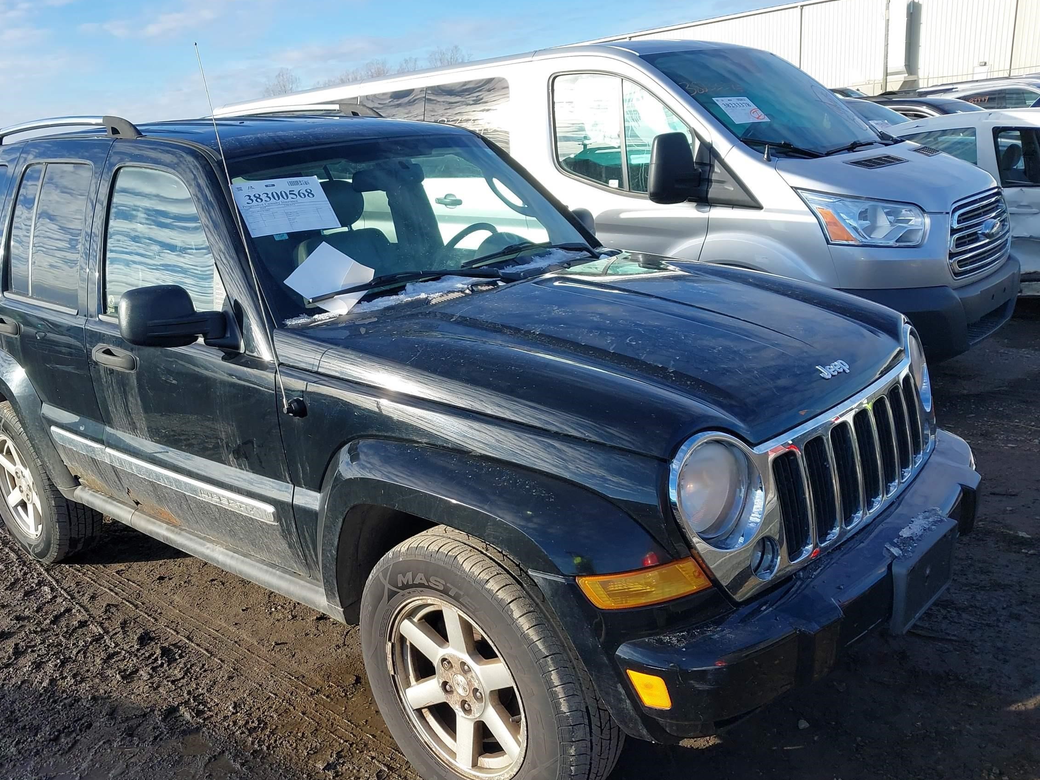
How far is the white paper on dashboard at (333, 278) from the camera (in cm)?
324.2
